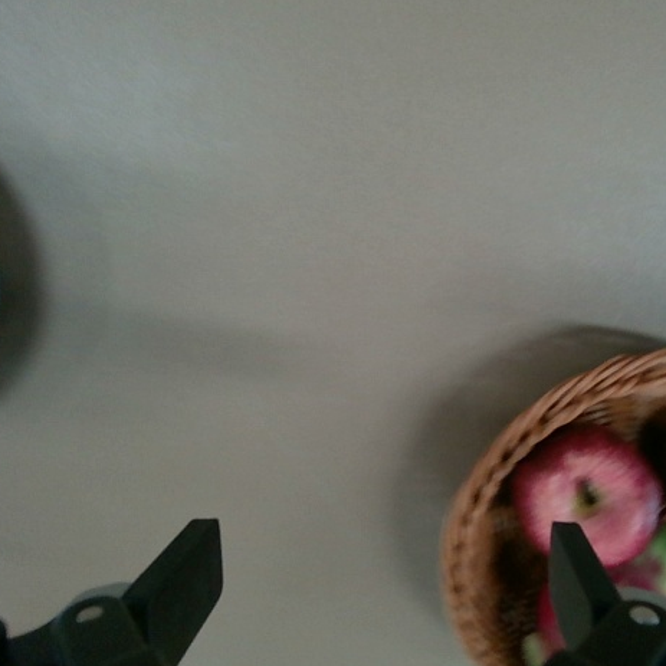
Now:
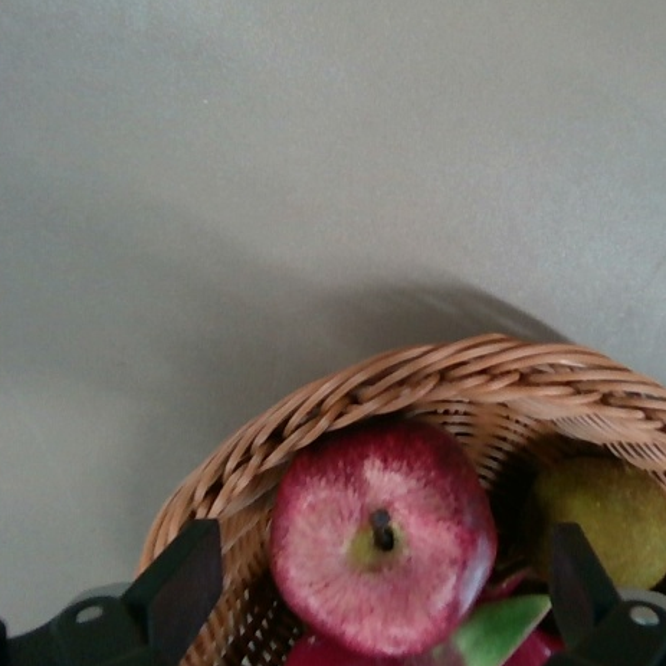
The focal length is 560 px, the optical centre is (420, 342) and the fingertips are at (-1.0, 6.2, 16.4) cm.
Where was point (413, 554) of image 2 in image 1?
[609, 502]
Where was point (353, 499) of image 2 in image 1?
[564, 479]
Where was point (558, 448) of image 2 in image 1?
out of view
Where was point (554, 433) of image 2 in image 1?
out of view
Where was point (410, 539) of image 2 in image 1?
[605, 493]
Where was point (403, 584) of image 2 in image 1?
[609, 521]
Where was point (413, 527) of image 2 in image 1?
[604, 486]
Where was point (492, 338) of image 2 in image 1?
[615, 360]
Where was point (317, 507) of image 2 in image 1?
[543, 489]
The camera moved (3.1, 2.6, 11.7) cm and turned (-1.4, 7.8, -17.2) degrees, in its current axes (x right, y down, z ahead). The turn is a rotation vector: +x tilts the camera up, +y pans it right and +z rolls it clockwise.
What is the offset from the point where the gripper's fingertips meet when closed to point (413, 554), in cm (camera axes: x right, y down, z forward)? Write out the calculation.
Same point in image 1: (609, 502)
Lens distortion: small
Corrected for the turn = (609, 502) rotated by (1.4, -7.8, 17.2) degrees = (476, 519)
Parallax in x = 476 - 413 = 63 px
Pixels from centre = 476 - 420 = 56 px
Depth = (focal length * move right - pixels from centre * move ahead) / parallax = (560 * 3.1 - 56 * 11.7) / 63 = (1736 - 655.2) / 63 = 1080.8 / 63 = 17.2 cm
Right of the camera = (x - centre x) * depth / focal length = (413 - 420) * 17.2 / 560 = -0.2 cm
Down from the camera = (y - centre y) * depth / focal length = (554 - 342) * 17.2 / 560 = 6.5 cm
Offset = (right, down, depth) - fingertips = (-0.2, 6.5, 17.2) - (-1.0, 6.2, 16.4) = (0.8, 0.3, 0.8) cm
If I closed now, would that point be between the fingertips? maybe
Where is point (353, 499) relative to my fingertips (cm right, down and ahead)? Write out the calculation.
Same point in image 1: (564, 479)
Lens distortion: small
Corrected for the turn = (564, 479) rotated by (1.4, -7.8, 17.2) degrees = (442, 486)
Parallax in x = 442 - 353 = 89 px
Pixels from centre = 442 - 420 = 22 px
Depth = (focal length * move right - pixels from centre * move ahead) / parallax = (560 * 3.1 - 22 * 11.7) / 89 = (1736 - 257.4) / 89 = 1478.6 / 89 = 16.6 cm
Right of the camera = (x - centre x) * depth / focal length = (353 - 420) * 16.6 / 560 = -2.0 cm
Down from the camera = (y - centre y) * depth / focal length = (499 - 342) * 16.6 / 560 = 4.7 cm
Offset = (right, down, depth) - fingertips = (-2.0, 4.7, 16.6) - (-1.0, 6.2, 16.4) = (-1.0, -1.5, 0.2) cm
If I closed now, would that point be between the fingertips? maybe
